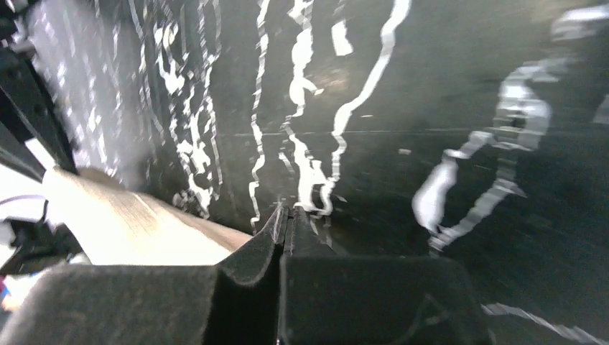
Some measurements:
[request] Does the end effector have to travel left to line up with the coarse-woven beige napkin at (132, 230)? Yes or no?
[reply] yes
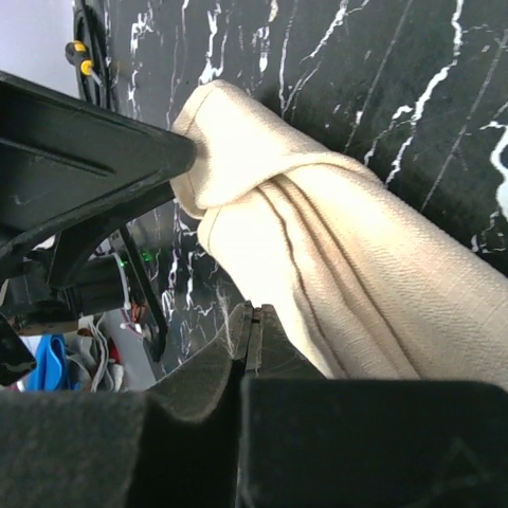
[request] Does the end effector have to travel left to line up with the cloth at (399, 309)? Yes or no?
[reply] no
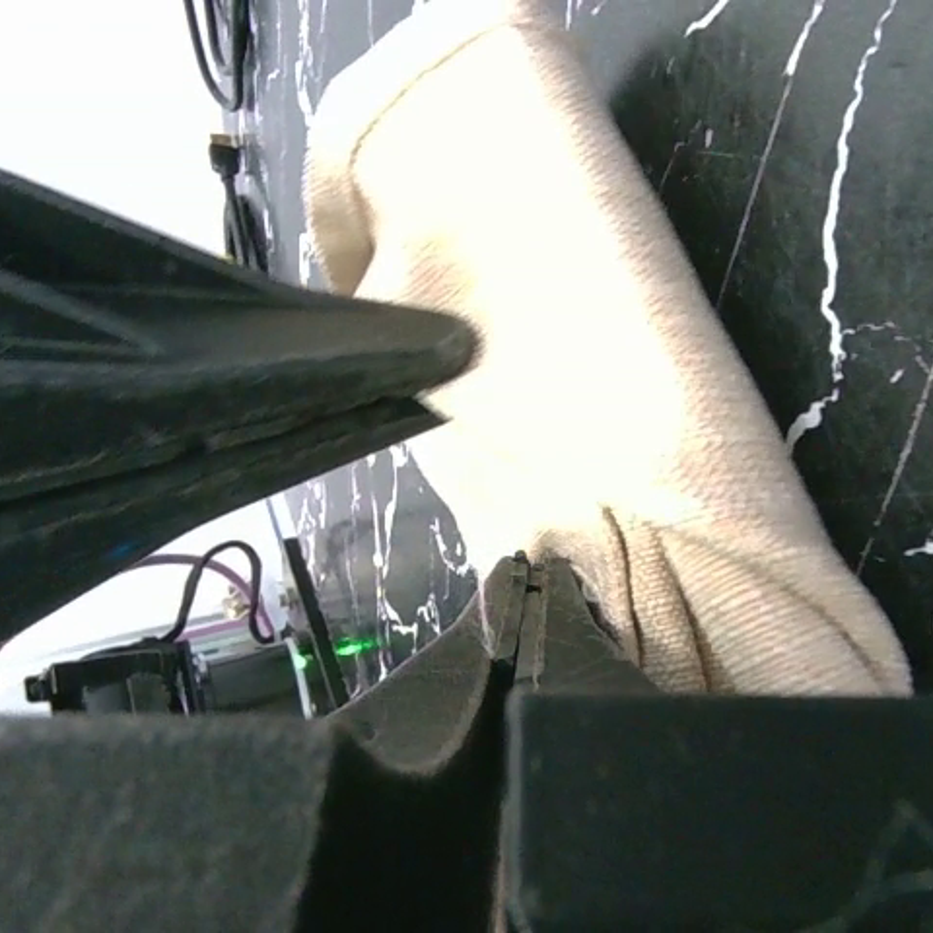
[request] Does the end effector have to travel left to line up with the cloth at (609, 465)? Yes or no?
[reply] no
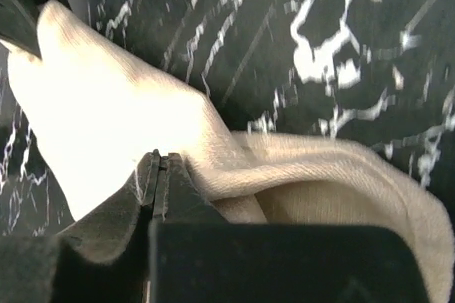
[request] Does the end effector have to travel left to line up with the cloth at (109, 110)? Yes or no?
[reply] yes
